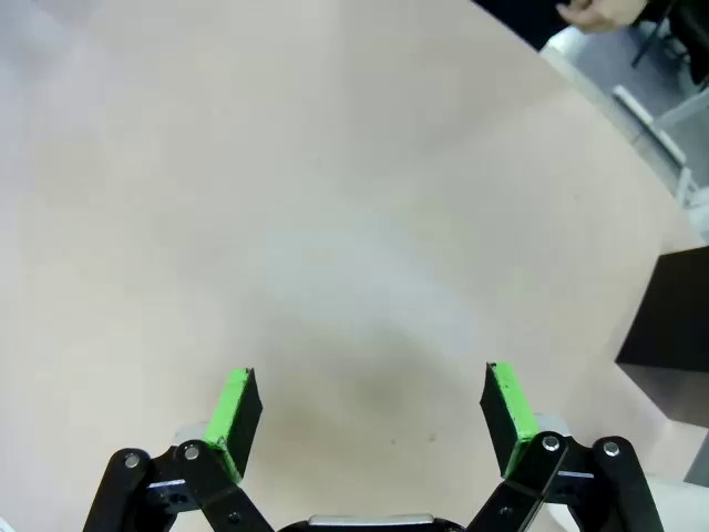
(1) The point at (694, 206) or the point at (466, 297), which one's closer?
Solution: The point at (466, 297)
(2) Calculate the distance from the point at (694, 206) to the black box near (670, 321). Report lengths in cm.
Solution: Roughly 174.8 cm
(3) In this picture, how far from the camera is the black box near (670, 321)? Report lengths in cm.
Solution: Roughly 24.1 cm
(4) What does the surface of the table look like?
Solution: It is plain and pale, with soft blurry patches of light and shade and a couple of tiny specks.
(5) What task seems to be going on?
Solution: No clear task is under way; the gripper is open and empty above a mostly bare table.
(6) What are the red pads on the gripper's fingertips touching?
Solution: The pads are green, not red, and they aren't gripping anything.
